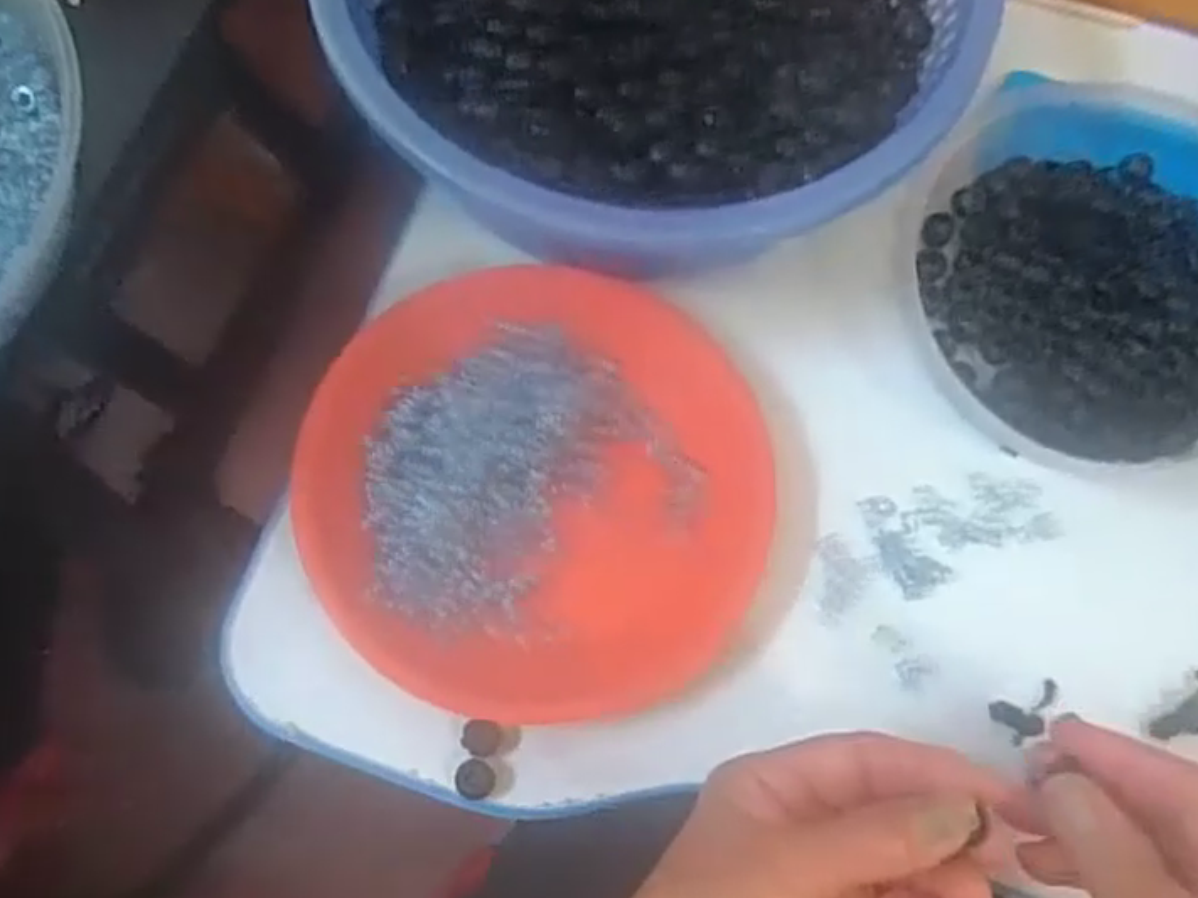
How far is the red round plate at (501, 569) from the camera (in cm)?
44.8
